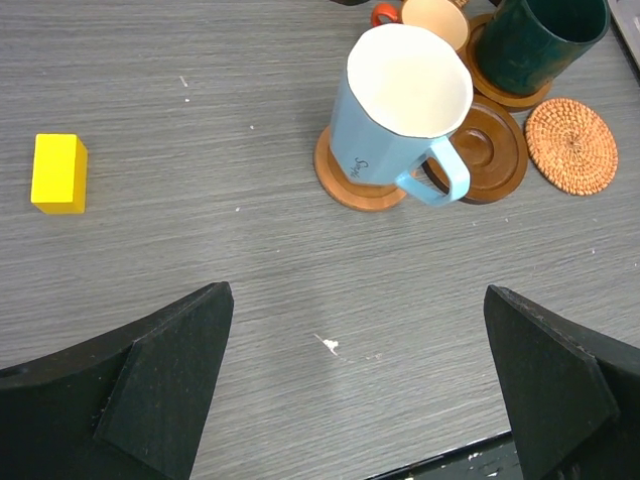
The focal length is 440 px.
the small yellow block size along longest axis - 56 millimeters.
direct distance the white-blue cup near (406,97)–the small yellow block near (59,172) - 238 millimeters.
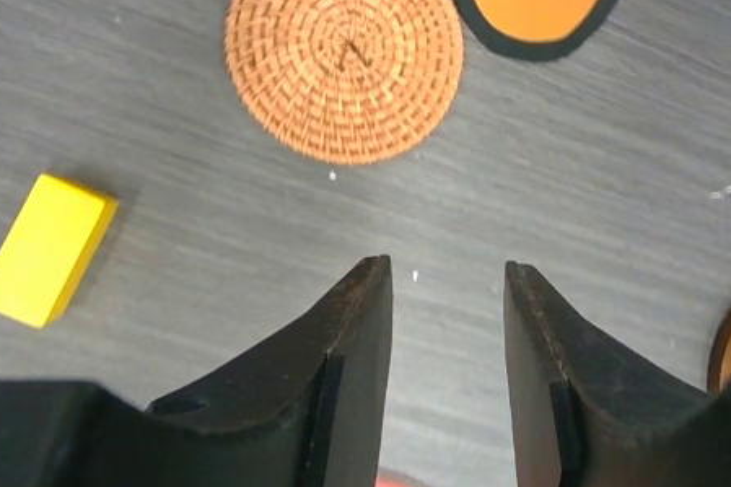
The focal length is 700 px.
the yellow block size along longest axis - 53 millimeters.
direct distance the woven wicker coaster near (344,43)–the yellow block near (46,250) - 138 millimeters.
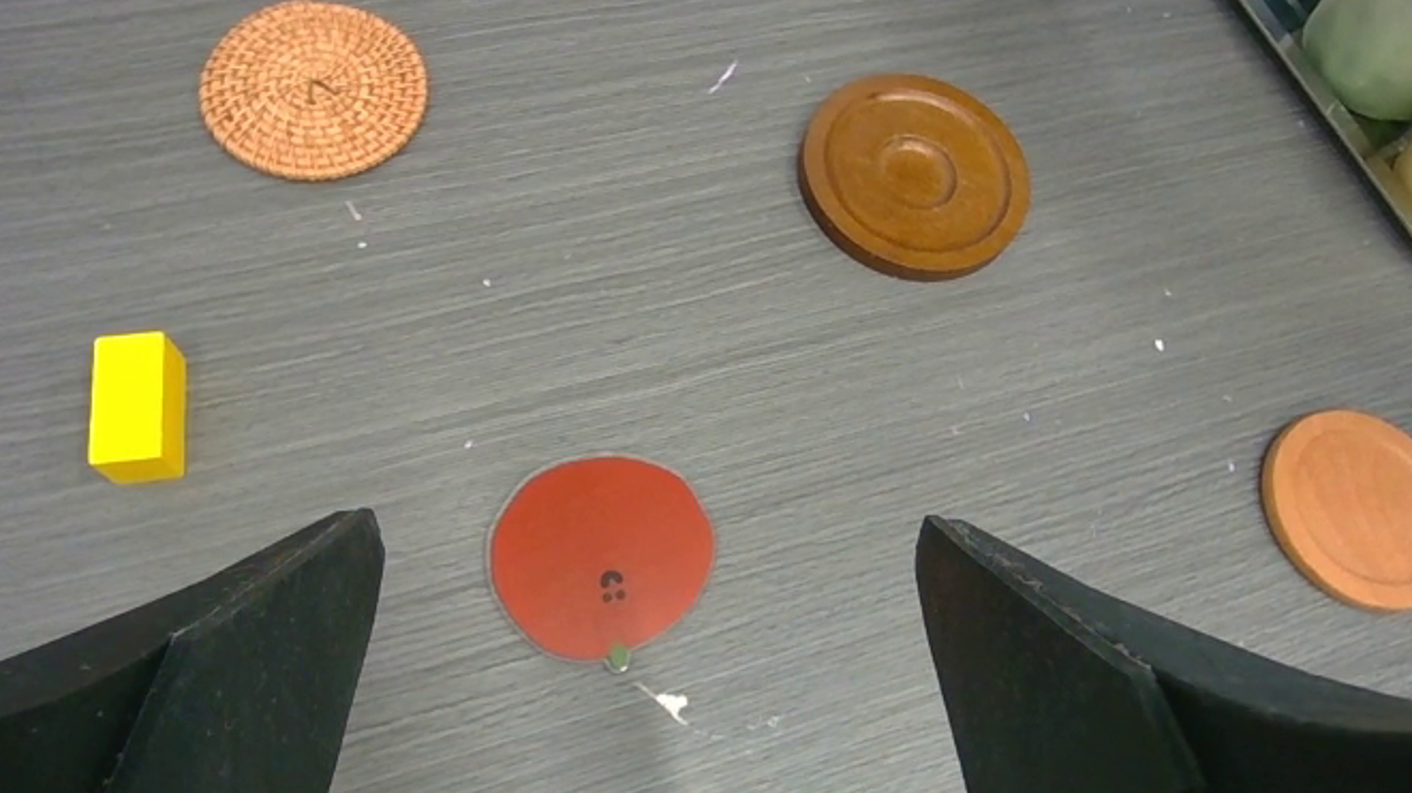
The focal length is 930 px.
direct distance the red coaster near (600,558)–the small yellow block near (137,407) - 178 millimeters.
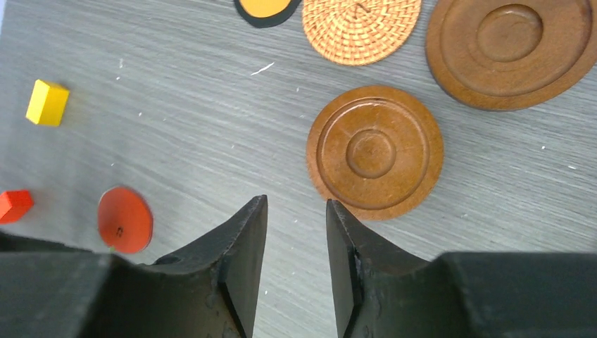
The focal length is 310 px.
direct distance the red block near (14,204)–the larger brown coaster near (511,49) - 575 millimeters.
